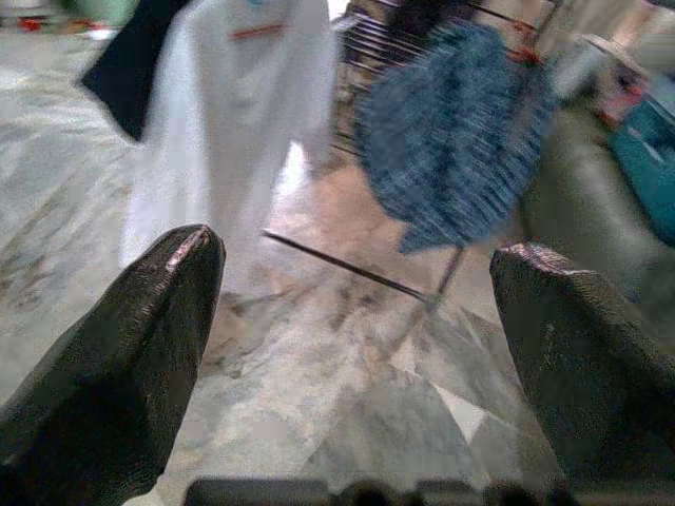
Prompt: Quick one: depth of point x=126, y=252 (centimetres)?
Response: 57.8

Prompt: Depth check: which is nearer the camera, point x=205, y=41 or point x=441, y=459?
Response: point x=205, y=41

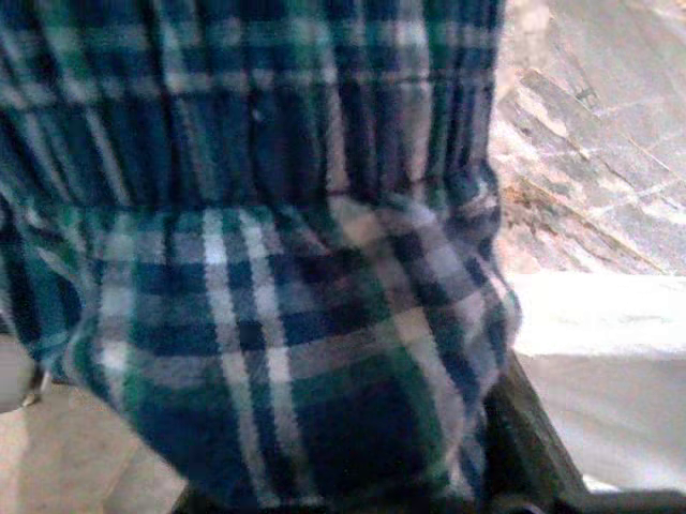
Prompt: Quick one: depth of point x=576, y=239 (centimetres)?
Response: 105.7

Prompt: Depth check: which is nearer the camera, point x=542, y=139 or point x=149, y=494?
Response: point x=149, y=494

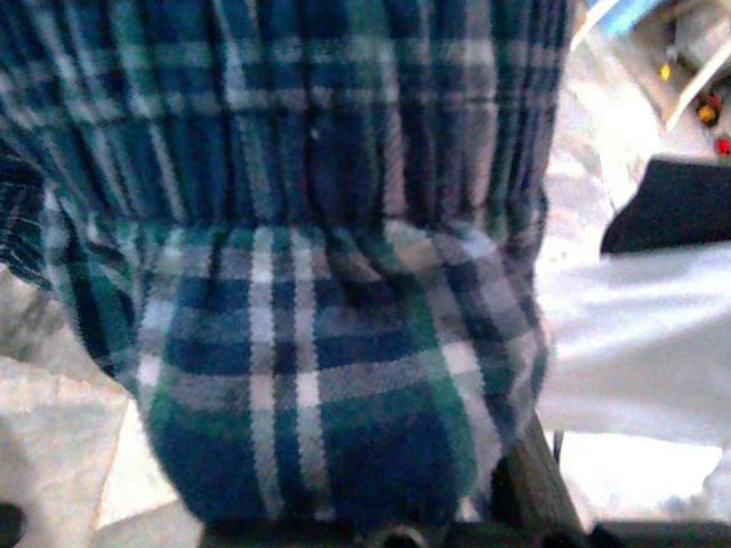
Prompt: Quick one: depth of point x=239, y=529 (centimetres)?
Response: 6.8

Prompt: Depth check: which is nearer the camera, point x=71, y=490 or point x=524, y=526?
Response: point x=524, y=526

